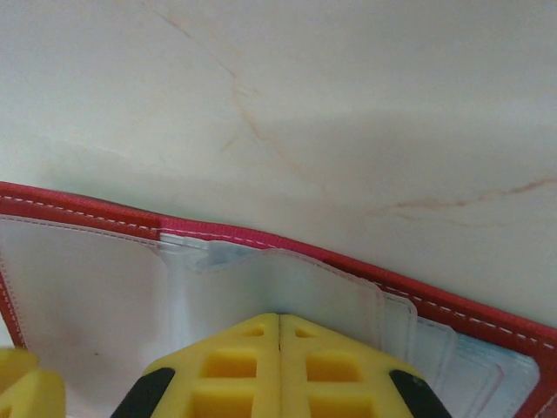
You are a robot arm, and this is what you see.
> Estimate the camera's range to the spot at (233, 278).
9.3 cm
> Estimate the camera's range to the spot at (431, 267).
7.6 cm
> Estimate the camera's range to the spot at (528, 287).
7.1 cm
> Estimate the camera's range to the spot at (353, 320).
8.6 cm
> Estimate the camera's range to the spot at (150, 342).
11.6 cm
